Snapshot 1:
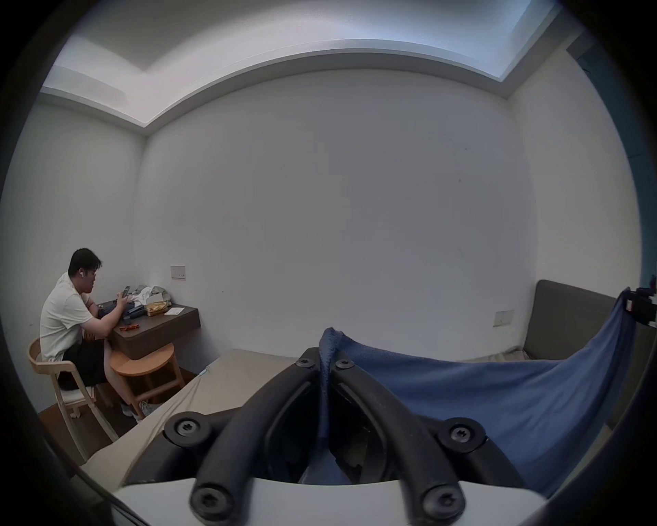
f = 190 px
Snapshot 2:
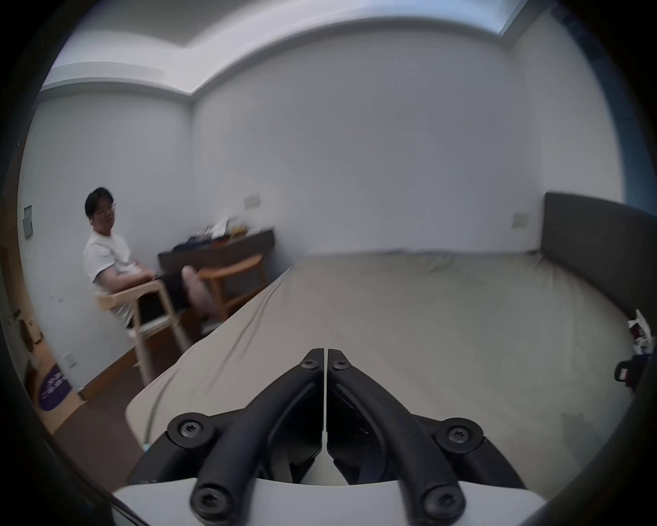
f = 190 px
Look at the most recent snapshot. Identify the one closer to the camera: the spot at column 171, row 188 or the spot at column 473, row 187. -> spot at column 473, row 187
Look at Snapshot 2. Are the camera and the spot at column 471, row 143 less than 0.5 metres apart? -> No.
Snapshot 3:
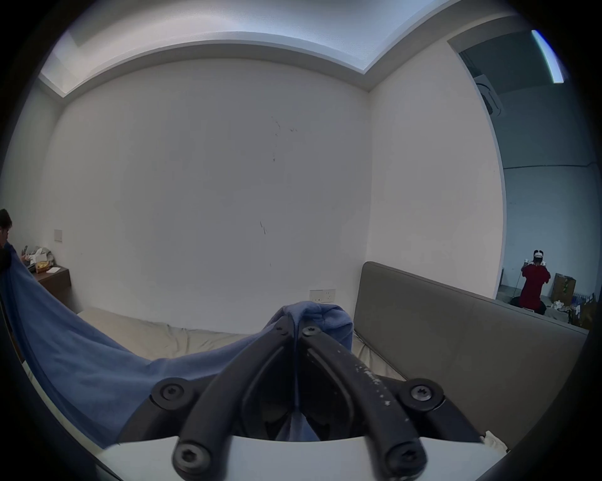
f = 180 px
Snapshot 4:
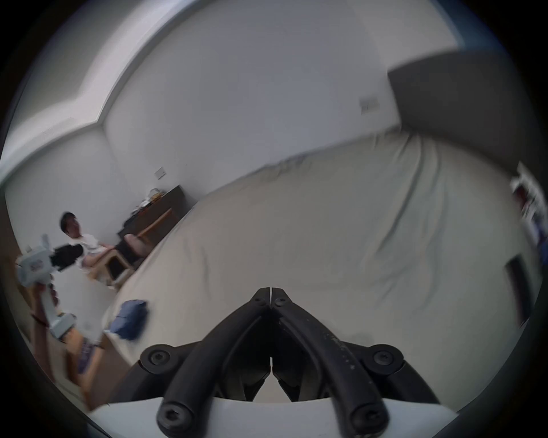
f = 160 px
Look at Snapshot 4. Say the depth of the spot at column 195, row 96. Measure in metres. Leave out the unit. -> 1.06
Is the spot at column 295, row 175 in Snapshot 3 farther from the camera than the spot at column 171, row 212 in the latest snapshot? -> No.
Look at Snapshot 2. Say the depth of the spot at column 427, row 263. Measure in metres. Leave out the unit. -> 1.10
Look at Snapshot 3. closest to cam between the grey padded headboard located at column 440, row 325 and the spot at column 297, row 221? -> grey padded headboard located at column 440, row 325
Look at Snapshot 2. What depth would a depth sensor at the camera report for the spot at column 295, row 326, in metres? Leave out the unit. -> 0.67
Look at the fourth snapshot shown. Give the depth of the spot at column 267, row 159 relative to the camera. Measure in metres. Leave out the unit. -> 1.34
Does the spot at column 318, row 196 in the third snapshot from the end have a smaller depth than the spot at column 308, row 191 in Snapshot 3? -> No.
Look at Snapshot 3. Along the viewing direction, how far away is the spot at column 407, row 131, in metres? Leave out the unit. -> 0.78
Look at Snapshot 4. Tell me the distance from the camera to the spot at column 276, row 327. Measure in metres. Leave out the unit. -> 0.08
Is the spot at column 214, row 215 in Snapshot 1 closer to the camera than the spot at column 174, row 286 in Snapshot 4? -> No.
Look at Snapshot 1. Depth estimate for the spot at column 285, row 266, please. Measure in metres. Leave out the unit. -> 1.01
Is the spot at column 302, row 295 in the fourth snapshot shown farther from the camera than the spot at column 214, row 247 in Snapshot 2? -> No.
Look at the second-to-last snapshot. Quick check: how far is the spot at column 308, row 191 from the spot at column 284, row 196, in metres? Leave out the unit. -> 0.15
